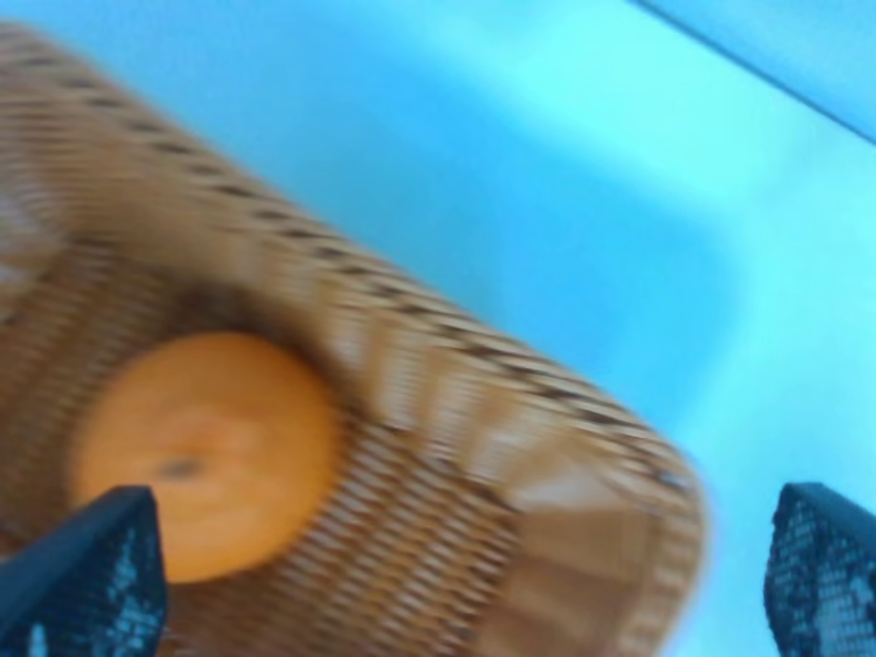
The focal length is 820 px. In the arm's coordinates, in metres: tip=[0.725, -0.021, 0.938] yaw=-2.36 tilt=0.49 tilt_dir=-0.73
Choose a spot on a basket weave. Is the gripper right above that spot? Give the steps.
Basket weave: at (509, 516)
Going straight down, the gripper lands at: (462, 464)
Gap right in the picture ≈ 0.018 m
Gap up in the picture ≈ -0.021 m
Picture right, in the arm's axes = (cos(yaw), sin(yaw)) = (cos(-2.36), sin(-2.36)) = (-0.710, -0.704)
Picture up, in the arm's axes = (-sin(yaw), cos(yaw)) = (0.704, -0.710)
Move = gap right · picture right + gap up · picture up = 0.018 · (-0.710, -0.704) + (-0.021) · (0.704, -0.710) = (-0.028, 0.002) m
Goal = tip + move = (0.725, -0.021) + (-0.028, 0.002) = (0.697, -0.019) m
Length of the move = √((-0.028)² + 0.002²) = 0.028 m
Lined up (within 0.02 m)? 0.028 ≥ 0.02, so no
